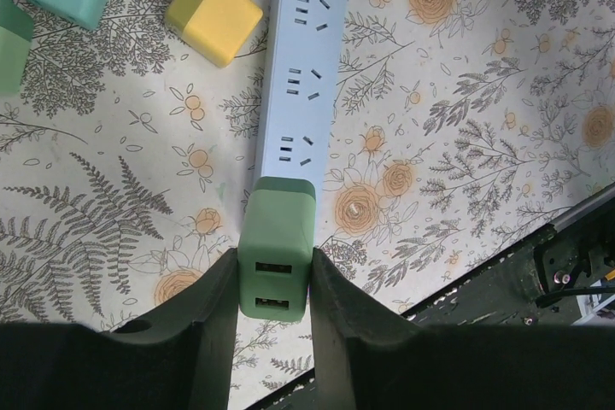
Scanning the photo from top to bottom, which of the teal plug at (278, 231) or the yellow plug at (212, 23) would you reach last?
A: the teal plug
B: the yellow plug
A

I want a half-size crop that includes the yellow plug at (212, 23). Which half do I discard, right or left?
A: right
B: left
A

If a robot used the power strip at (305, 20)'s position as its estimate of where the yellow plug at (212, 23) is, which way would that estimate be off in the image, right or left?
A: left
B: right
B

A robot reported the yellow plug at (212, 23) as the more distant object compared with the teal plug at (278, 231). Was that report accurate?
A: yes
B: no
A

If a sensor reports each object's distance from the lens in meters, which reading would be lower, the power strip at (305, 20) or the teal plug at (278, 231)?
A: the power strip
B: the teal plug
B

